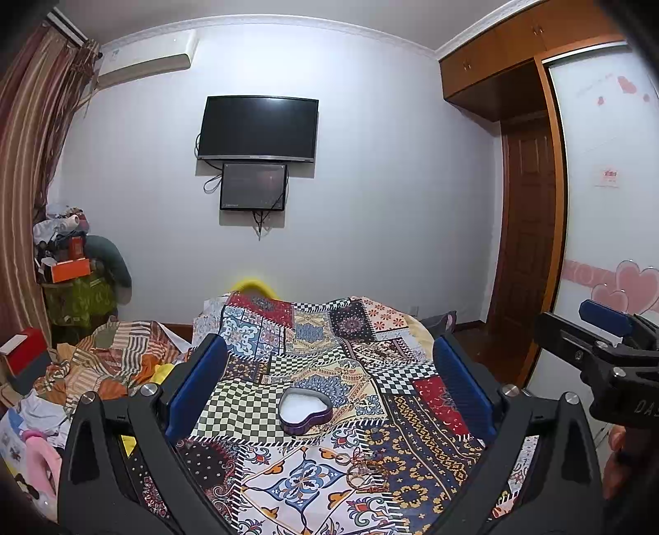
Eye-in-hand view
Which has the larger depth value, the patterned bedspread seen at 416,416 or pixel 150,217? Pixel 150,217, it's more distant.
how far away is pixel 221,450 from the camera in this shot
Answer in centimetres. Its depth is about 29.8 centimetres.
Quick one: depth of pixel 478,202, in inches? Approximately 74.5 inches.
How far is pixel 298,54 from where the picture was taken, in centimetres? Depth: 132.4 centimetres.
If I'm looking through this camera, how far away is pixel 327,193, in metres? It's roughly 1.583 metres from the lens.
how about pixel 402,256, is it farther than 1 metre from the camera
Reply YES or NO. YES
